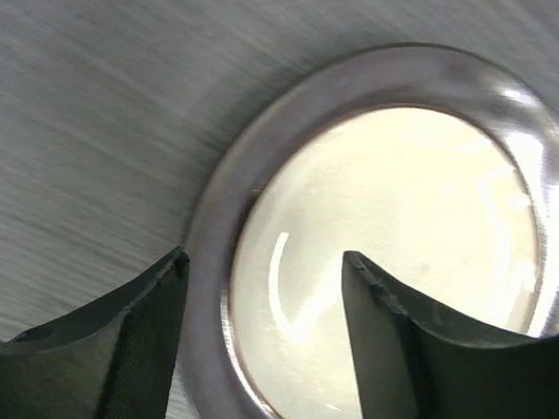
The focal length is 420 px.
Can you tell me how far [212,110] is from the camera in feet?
0.601

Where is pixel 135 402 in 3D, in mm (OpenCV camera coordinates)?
(-31, 42, 89)

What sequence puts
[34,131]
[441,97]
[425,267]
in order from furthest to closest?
1. [425,267]
2. [441,97]
3. [34,131]

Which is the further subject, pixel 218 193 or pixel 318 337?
pixel 318 337

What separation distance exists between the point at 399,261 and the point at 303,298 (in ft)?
0.177

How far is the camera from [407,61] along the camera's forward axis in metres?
0.176

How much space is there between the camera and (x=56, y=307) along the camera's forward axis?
0.175m

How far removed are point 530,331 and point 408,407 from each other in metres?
0.189

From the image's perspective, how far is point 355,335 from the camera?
0.126 metres

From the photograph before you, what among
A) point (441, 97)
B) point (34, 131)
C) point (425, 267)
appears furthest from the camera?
point (425, 267)

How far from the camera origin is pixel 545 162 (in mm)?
206

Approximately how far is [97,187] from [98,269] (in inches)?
1.40

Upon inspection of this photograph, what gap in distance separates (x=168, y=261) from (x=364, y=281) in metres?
0.060

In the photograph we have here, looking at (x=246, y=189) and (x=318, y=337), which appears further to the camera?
(x=318, y=337)

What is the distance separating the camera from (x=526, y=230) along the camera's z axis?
221 mm

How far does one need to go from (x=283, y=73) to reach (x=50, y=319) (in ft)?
0.487

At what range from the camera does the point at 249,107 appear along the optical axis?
18.8cm

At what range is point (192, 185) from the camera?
185 mm

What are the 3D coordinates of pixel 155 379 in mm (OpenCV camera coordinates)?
(-31, 43, 104)

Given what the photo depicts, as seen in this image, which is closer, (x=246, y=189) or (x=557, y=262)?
(x=246, y=189)

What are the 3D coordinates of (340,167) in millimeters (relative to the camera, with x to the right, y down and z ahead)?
(28, -19, 192)

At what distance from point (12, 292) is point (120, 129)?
0.081 metres

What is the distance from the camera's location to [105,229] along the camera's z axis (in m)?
0.176
